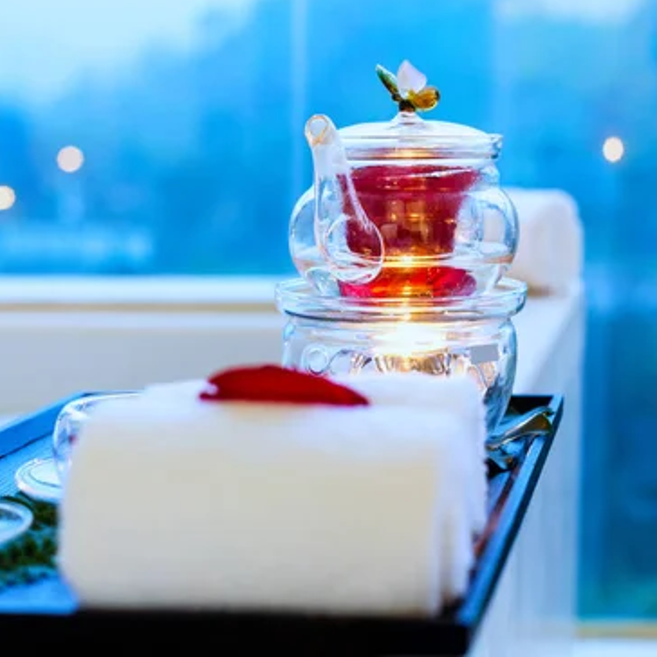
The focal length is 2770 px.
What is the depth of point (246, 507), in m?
0.920
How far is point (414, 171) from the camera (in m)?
1.250
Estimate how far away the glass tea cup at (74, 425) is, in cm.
112.1
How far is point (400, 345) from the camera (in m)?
1.211
